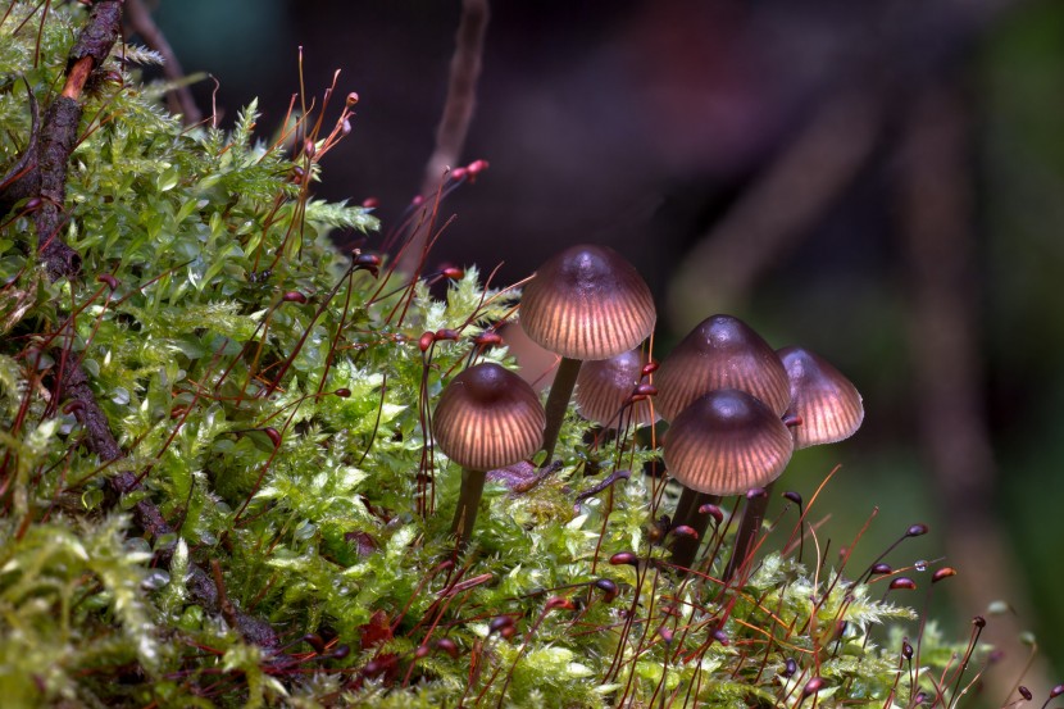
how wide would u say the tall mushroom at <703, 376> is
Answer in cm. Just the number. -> 1.0
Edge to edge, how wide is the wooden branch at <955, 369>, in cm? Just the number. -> 0.9
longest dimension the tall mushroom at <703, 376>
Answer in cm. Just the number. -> 1.9
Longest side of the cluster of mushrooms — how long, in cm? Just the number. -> 3.0
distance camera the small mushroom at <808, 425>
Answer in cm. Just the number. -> 10.6
